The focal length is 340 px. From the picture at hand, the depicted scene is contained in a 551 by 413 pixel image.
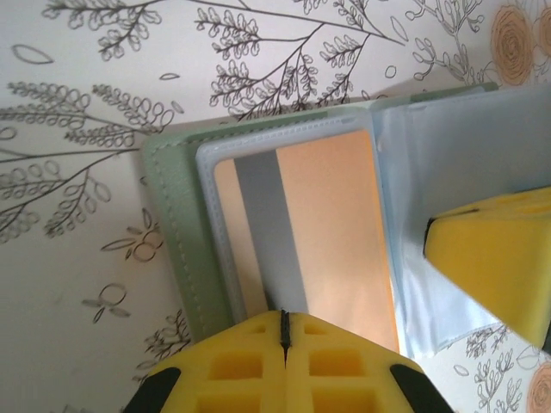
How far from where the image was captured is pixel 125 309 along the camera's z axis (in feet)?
0.280

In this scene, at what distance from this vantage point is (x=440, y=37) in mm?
138

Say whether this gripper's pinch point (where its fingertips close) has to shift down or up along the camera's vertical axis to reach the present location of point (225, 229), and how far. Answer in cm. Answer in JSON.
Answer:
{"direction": "up", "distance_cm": 2.8}

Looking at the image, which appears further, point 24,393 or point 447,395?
point 447,395

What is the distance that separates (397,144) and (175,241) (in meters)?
0.084

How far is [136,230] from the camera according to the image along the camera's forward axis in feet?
0.281

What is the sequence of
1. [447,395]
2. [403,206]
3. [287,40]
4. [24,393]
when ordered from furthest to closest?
[447,395], [403,206], [287,40], [24,393]

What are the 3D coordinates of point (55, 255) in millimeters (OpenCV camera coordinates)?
(-52, 11, 77)

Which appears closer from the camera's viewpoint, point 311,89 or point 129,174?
point 129,174

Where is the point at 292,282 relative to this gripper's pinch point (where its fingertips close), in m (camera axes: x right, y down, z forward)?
(0.002, -0.012, 0.007)

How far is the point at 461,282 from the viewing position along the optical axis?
4.02 inches

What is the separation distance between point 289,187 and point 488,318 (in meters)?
0.123

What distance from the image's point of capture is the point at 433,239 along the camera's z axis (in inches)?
4.44

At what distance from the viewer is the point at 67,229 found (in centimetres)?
7.8

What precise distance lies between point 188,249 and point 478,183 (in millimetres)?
119

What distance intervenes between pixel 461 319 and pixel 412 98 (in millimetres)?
97

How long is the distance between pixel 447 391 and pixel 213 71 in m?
0.169

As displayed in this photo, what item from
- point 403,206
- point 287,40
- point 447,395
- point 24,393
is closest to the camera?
point 24,393

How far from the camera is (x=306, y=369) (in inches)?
2.51

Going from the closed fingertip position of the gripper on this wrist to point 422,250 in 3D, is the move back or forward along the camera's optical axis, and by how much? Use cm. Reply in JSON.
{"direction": "forward", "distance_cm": 3.5}

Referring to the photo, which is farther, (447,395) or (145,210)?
(447,395)

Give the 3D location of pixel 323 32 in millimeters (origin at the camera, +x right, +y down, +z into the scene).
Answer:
(15, -58, 110)

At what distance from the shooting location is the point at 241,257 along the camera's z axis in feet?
0.309

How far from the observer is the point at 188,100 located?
0.296 feet

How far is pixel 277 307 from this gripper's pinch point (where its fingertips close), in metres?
0.008

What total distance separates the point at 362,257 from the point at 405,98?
65 millimetres

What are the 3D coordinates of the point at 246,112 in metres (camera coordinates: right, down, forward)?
(-0.009, -0.028, 0.099)
